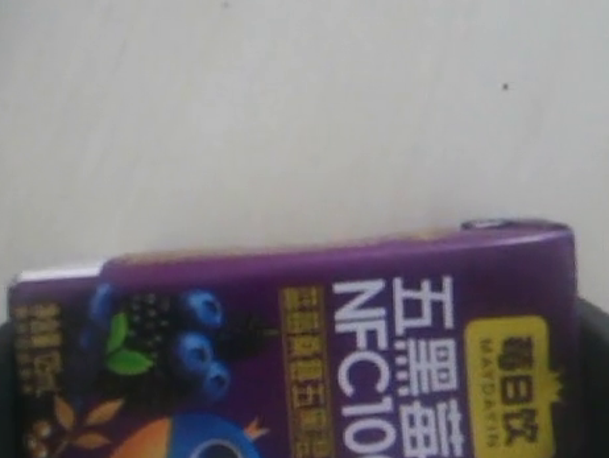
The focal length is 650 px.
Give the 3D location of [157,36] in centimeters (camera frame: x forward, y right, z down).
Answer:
(13.1, -3.0, -3.9)

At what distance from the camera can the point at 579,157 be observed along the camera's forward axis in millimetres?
131

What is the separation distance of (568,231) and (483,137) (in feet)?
0.13

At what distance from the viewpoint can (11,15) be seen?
13.1 centimetres

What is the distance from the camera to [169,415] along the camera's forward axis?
0.316 feet

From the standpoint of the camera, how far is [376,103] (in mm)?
131

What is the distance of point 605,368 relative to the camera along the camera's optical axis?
94 millimetres

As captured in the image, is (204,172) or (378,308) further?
(204,172)

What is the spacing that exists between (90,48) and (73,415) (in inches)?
2.87

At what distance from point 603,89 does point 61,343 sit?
0.11m

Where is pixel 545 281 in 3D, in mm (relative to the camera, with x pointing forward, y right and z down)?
(96, 35, 8)

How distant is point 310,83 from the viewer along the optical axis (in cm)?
13.1

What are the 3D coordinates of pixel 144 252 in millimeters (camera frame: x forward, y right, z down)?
(129, -32, 5)

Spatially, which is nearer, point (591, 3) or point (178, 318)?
point (178, 318)

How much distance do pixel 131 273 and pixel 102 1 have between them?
0.06 metres

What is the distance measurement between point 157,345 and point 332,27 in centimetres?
7.3

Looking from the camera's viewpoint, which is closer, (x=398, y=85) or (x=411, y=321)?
(x=411, y=321)

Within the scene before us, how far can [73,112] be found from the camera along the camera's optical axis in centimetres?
13.0

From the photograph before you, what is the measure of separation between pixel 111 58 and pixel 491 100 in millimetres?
77

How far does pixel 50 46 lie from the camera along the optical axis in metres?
0.13

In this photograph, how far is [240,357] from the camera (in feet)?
0.32
